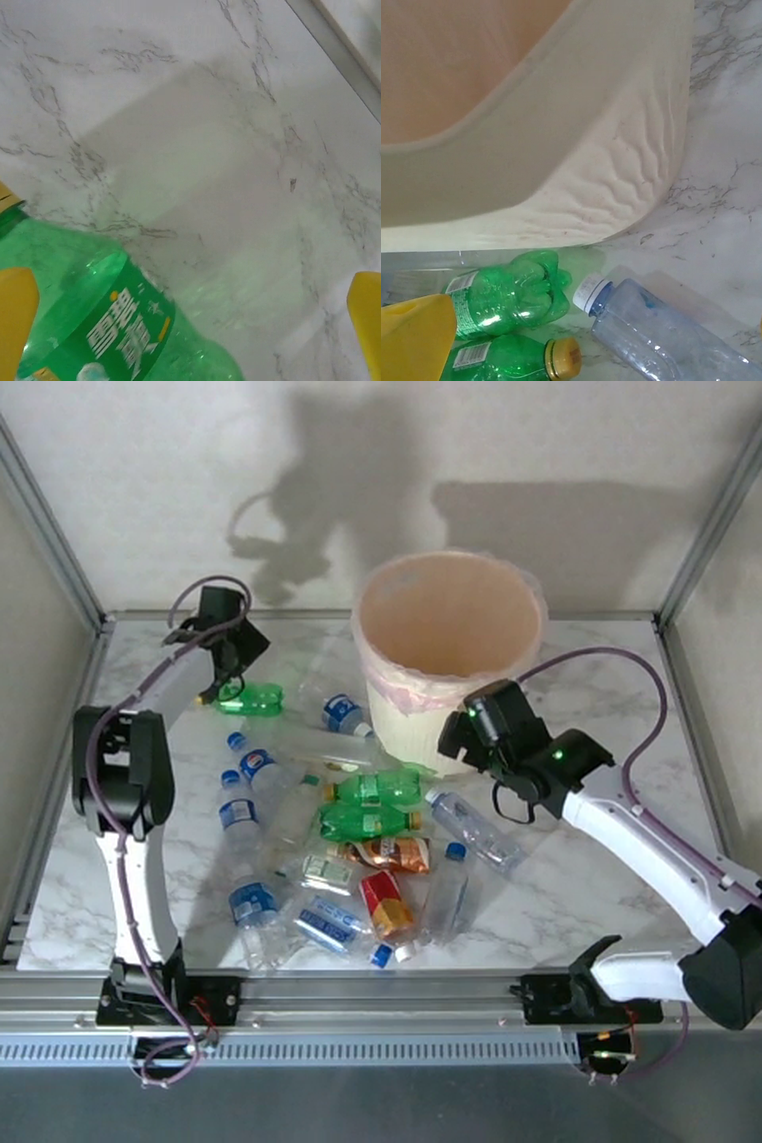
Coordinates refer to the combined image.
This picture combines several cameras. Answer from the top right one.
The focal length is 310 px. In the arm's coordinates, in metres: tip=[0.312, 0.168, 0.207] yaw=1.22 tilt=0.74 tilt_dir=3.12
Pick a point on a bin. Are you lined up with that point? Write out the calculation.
Bin: pixel (615, 158)
Going straight down, the gripper lands at: (675, 289)
Gap right in the image ~ -0.003 m
Gap up in the image ~ 0.057 m
Image right, in the arm's axes = (cos(yaw), sin(yaw)) = (cos(1.22), sin(1.22)) = (0.344, 0.939)
Image up, in the arm's axes = (-sin(yaw), cos(yaw)) = (-0.939, 0.344)
Move = gap right * image right + gap up * image up = -0.003 * (0.344, 0.939) + 0.057 * (-0.939, 0.344) = (-0.055, 0.017) m
Goal = tip + move = (0.312, 0.168) + (-0.055, 0.017) = (0.257, 0.185) m
Length of the move = sqrt((-0.055)**2 + 0.017**2) = 0.058 m
Lined up (within 0.02 m)? 0.058 >= 0.02, so no
